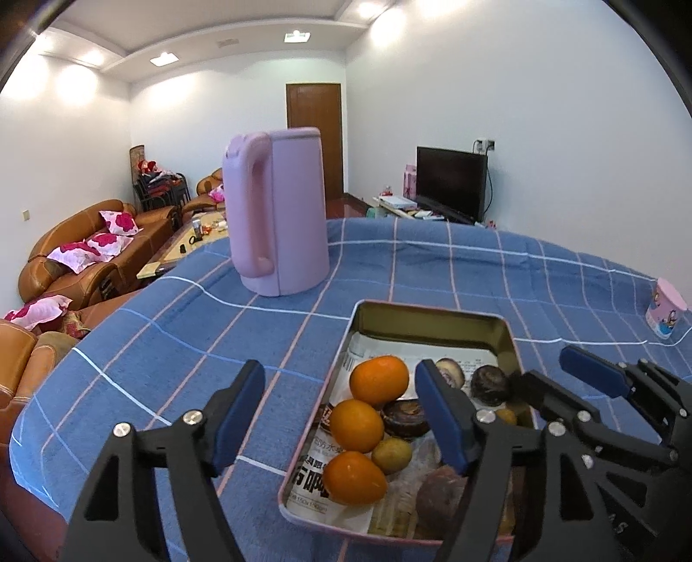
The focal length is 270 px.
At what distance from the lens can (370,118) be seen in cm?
282.9

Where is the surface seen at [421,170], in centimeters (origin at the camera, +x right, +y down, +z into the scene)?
(66.7, -100.7, 187.3)

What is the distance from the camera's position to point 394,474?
14.9cm

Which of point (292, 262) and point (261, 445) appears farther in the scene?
point (292, 262)

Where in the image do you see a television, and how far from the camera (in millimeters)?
[450, 182], 1596 millimeters

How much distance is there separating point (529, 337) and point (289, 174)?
34.3 cm

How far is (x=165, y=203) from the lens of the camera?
9.597ft

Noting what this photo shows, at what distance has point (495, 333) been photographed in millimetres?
224

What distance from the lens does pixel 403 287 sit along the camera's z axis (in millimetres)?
357

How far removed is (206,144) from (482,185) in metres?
3.754

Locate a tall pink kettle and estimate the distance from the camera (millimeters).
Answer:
(277,212), 293 millimeters

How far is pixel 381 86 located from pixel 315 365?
130.33 inches

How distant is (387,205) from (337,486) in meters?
2.186

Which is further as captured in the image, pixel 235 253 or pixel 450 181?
pixel 450 181

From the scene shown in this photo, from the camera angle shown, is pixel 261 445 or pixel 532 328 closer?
pixel 261 445

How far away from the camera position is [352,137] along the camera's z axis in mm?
3559

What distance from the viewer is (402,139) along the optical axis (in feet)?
7.559

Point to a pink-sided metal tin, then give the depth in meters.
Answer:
(433,324), 0.247 meters

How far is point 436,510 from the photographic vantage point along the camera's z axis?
0.098 meters

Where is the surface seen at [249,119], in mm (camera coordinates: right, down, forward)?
(-1340, -2670, 3178)

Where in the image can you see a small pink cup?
[666, 309]
